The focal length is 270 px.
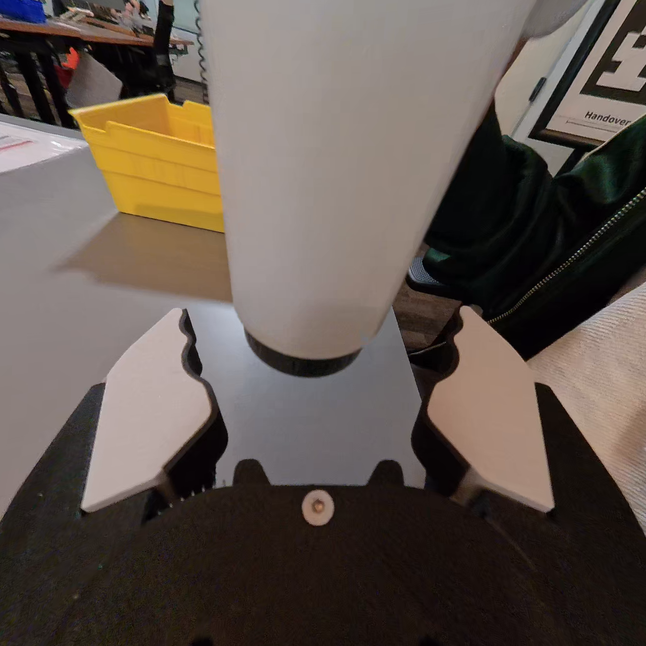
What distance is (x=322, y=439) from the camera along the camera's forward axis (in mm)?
192

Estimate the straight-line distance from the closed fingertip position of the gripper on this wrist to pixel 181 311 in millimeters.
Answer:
66

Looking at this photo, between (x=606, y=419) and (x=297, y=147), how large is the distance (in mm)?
244

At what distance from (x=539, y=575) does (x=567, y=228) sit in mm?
316

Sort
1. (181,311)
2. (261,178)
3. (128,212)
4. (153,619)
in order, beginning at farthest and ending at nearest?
(128,212)
(181,311)
(261,178)
(153,619)

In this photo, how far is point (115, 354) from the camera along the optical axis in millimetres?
205

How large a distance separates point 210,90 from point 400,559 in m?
0.109

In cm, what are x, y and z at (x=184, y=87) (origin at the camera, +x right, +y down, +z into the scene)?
(-251.0, -425.1, 490.2)

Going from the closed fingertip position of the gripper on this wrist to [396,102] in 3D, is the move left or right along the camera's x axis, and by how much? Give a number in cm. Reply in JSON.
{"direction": "right", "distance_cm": 1.7}

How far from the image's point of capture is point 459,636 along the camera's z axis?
37 mm

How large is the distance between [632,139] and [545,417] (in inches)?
12.03

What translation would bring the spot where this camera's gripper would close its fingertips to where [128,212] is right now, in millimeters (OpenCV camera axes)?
(-244, -129, 197)

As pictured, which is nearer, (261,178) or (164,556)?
(164,556)

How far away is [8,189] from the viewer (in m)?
0.326

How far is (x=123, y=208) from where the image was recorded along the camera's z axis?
0.337 meters

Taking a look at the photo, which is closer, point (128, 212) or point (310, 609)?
point (310, 609)

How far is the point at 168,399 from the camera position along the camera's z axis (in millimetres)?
76

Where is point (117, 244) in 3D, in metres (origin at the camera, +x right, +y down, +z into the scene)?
(-0.226, -0.086, 0.298)

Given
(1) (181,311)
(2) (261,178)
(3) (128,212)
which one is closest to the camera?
(2) (261,178)

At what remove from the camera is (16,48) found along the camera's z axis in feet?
5.284

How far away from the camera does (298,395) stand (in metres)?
0.214

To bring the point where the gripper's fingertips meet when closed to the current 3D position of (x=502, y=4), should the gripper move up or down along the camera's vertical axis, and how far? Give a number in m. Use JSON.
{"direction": "up", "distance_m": 0.049}

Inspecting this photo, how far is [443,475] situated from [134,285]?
11.60 inches

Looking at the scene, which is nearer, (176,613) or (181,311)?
(176,613)

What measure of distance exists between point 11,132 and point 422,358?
74.1 centimetres

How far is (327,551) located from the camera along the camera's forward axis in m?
0.045

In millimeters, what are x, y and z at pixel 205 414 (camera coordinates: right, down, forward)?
(-31, 24, 72)
